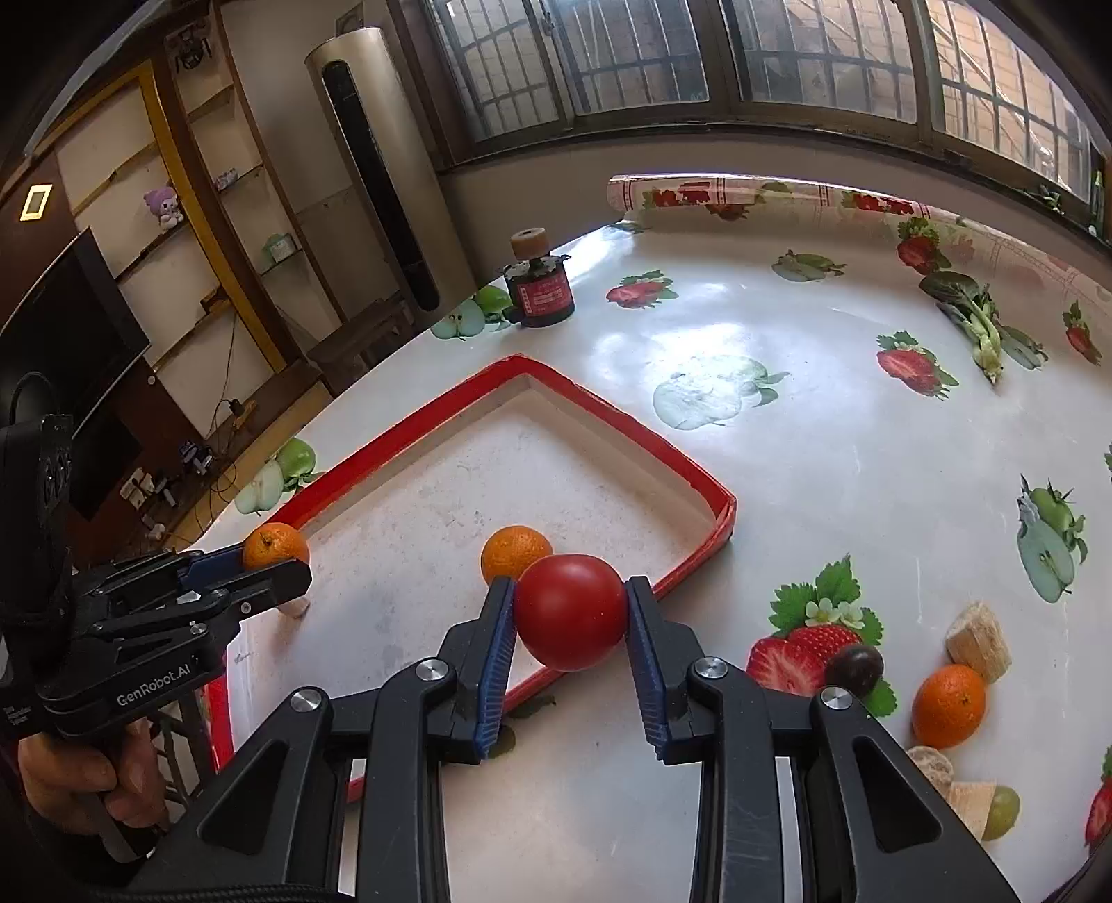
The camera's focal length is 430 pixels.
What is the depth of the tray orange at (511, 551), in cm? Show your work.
Physical size ≈ 3.3 cm
Endpoints: (481, 574), (538, 532)
Apparent size = √((538 - 481)² + (574 - 532)²) = 71 px
Distance from the camera = focal length × physical size / apparent size = 430 × 3.3 / 71 = 20.0 cm
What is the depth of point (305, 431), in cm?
33.9
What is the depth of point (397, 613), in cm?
21.2
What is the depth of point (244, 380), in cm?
158.1
